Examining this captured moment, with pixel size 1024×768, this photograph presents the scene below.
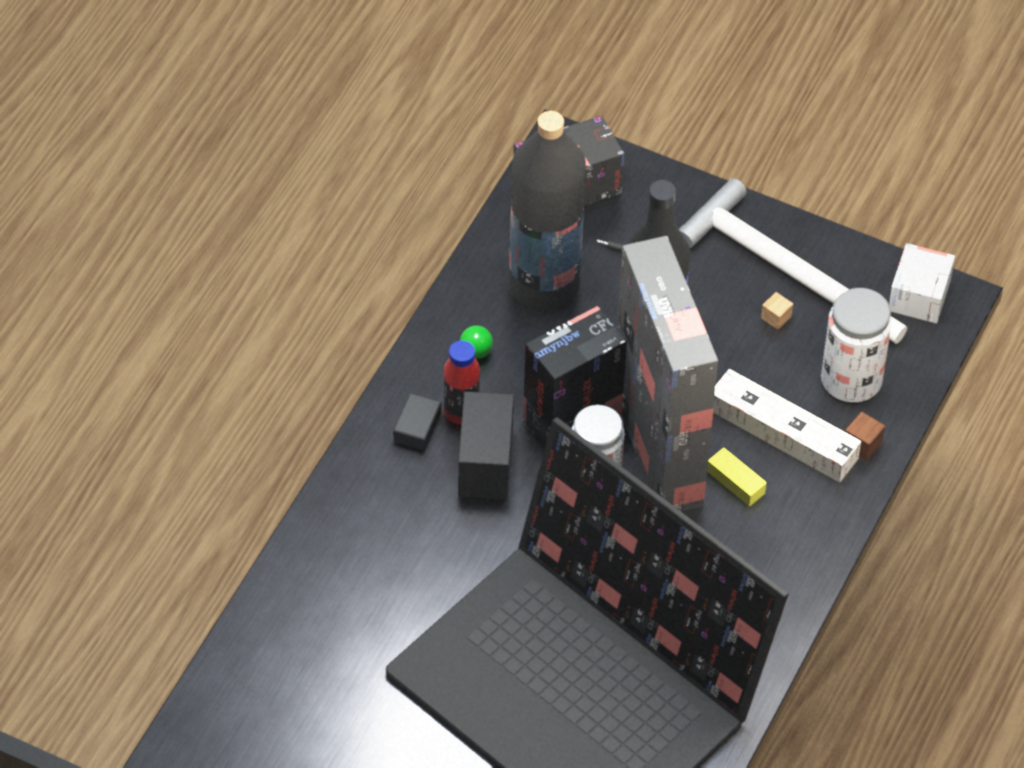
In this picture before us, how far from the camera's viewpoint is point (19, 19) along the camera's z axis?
605.8 centimetres

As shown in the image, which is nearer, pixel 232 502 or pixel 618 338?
pixel 618 338

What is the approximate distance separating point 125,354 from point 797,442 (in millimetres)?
1313

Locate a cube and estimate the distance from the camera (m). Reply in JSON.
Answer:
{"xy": [776, 310], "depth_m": 4.858}

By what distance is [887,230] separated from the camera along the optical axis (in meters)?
5.85

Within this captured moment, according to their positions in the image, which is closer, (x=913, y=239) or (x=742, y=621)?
(x=742, y=621)

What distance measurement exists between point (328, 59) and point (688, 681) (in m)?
1.75

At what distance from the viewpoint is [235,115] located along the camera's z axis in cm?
595.4

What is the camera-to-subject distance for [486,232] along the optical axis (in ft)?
16.26

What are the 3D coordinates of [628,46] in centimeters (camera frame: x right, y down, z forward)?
(17.8, -51.4, 604.9)

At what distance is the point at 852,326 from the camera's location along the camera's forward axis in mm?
4701

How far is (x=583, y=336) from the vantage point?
4663mm

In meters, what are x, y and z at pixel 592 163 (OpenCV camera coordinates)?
(0.100, -0.273, 4.921)

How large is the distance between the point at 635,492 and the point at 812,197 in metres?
1.49

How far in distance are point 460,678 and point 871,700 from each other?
0.98 meters

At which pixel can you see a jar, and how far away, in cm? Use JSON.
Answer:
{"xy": [856, 345], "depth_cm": 471.2}

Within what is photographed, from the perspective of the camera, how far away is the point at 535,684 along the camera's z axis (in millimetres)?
4551

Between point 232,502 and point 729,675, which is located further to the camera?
point 232,502

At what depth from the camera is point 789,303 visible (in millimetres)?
4865
